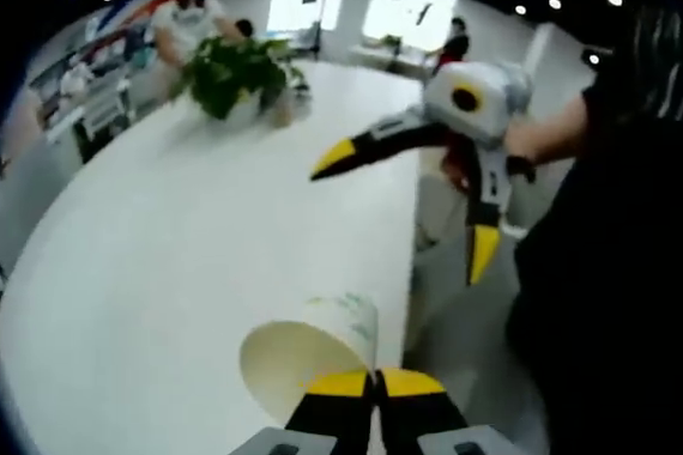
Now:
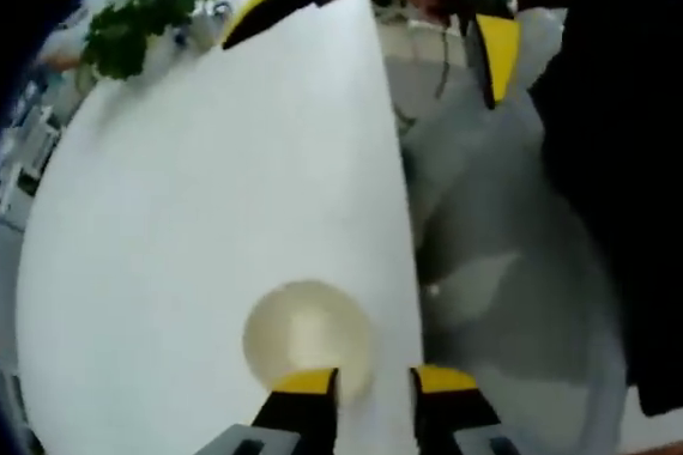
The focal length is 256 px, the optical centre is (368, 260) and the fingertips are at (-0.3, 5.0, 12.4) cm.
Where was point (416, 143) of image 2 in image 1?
[428, 265]
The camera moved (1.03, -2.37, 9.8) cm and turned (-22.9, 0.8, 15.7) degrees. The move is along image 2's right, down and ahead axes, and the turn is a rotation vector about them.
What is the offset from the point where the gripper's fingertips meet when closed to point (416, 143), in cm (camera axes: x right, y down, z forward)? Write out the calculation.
In image 1: (428, 265)
Lens distortion: small
Corrected for the turn = (428, 265) rotated by (22.9, -0.8, -15.7) degrees = (414, 141)
Disparity in x = 414 - 416 = -2 px, too small to triangulate
Estimated depth ~ 29.1 cm
Right of the camera ~ 5.9 cm
Down from the camera ~ -14.6 cm
From the fingertips = (right, down, depth) - fingertips = (5.9, -14.6, 29.1) - (-0.3, 5.0, 12.4) = (6.2, -19.6, 16.7) cm
If I closed now, would that point be between the fingertips? no
